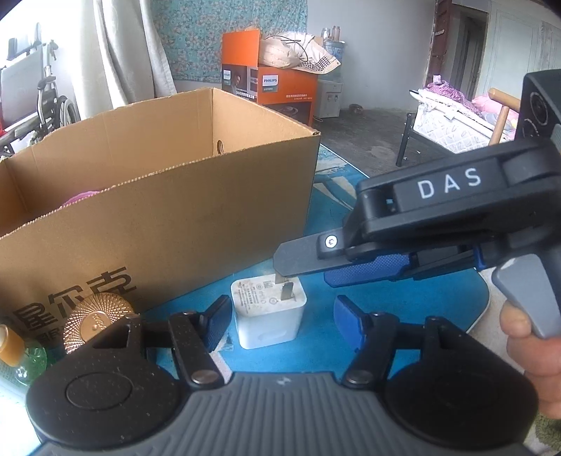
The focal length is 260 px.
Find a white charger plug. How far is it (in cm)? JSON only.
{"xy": [268, 310], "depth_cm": 12.7}
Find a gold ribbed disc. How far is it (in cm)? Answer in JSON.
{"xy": [96, 323], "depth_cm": 12.5}
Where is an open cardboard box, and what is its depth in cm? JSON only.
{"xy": [158, 218], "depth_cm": 14.2}
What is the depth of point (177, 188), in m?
0.138
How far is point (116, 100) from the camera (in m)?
0.877
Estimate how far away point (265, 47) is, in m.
1.087
